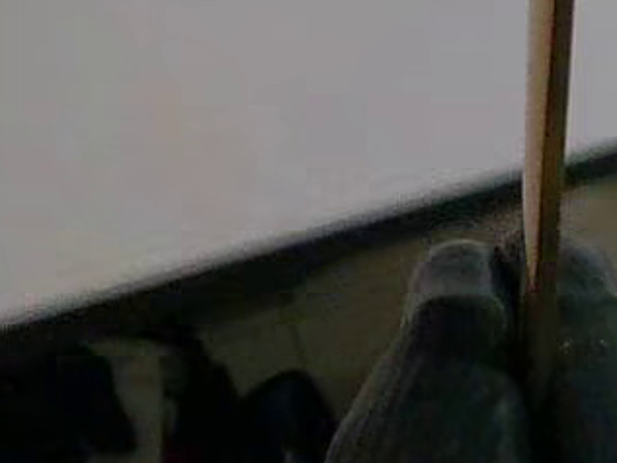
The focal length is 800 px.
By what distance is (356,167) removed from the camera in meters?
0.22

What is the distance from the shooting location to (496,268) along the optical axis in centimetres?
8.5

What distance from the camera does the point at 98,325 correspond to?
20.1 cm

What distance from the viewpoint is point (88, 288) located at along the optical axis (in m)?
0.20

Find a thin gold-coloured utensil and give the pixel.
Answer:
(547, 24)

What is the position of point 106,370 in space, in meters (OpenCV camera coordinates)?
(-0.186, 0.131, 0.793)

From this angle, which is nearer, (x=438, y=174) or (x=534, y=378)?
(x=534, y=378)

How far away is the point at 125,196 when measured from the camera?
0.722 feet

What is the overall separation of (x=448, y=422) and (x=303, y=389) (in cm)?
87.5

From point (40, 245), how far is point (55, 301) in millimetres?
20

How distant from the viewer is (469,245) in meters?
0.09

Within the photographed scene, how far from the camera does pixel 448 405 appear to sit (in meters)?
0.06

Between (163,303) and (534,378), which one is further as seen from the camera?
(163,303)

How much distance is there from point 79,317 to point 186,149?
5.9 centimetres

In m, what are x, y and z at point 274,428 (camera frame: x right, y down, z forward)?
(-0.032, 0.211, 0.870)

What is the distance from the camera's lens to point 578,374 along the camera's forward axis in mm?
65
